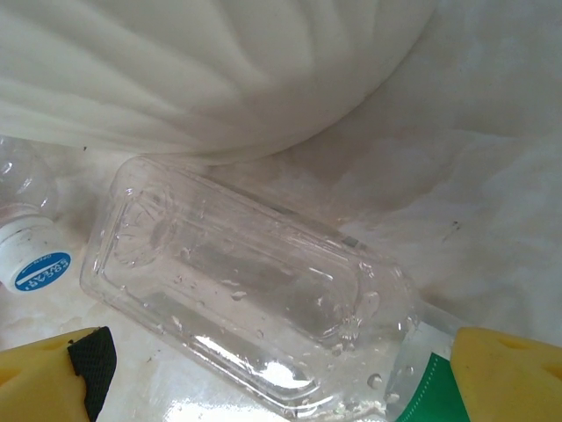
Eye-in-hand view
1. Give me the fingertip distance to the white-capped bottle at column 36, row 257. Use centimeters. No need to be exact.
12cm
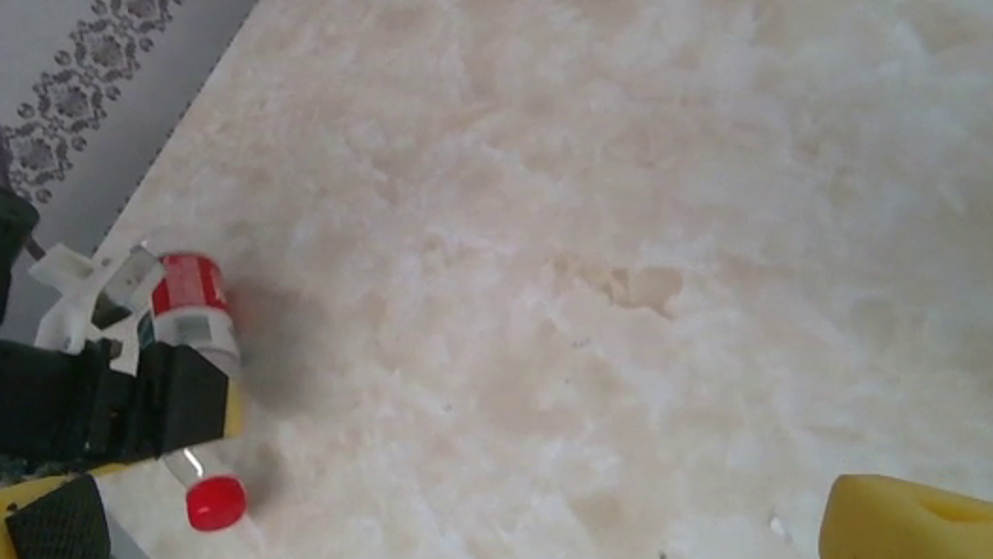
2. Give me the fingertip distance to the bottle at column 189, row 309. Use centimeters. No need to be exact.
39cm
